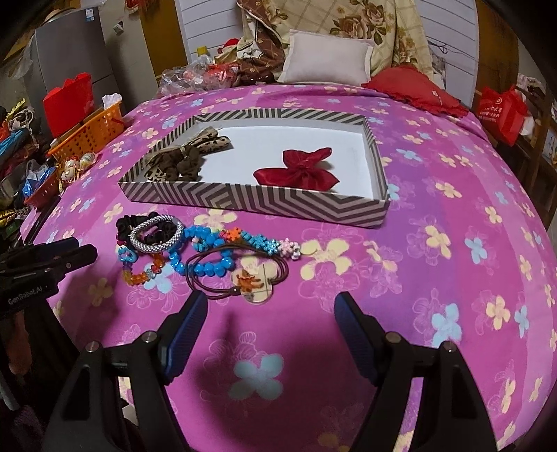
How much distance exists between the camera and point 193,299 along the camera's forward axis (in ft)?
0.330

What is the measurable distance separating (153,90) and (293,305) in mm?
1827

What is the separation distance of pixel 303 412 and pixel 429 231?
0.201 meters

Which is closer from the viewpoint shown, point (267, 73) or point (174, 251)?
point (174, 251)

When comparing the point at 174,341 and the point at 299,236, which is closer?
the point at 174,341

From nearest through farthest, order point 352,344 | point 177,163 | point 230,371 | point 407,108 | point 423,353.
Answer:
point 423,353, point 352,344, point 230,371, point 177,163, point 407,108

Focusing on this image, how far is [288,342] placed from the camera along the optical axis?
135 millimetres

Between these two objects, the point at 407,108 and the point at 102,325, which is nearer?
the point at 102,325

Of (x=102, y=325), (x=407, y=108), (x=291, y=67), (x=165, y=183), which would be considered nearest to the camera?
(x=102, y=325)

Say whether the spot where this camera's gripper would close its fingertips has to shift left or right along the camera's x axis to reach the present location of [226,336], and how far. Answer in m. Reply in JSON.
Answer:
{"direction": "left", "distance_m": 0.032}

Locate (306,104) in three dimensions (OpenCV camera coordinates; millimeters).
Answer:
(92, -326, 440)

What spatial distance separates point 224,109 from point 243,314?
488mm

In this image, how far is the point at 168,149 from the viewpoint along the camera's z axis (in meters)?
0.276

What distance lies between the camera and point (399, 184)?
22.4 cm

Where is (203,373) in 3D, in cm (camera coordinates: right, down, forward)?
(-4.7, 9.7, 12.4)

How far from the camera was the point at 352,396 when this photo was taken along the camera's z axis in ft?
0.338

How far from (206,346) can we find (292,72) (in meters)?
1.026

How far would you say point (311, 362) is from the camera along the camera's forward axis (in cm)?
12.3

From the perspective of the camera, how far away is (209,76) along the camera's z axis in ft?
2.575

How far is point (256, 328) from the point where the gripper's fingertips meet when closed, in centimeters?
3.4

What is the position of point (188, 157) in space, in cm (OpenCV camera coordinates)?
(-11.7, -11.6, 27.7)

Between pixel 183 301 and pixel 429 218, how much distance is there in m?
0.260

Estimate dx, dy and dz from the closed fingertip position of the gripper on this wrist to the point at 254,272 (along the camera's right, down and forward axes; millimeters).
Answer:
(-13, -8, 44)

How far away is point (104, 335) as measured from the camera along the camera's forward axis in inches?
5.59

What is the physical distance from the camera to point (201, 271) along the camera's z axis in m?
0.171

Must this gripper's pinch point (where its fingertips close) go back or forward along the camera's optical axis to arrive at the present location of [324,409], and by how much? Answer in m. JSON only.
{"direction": "back", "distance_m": 0.028}

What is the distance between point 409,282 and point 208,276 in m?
0.171
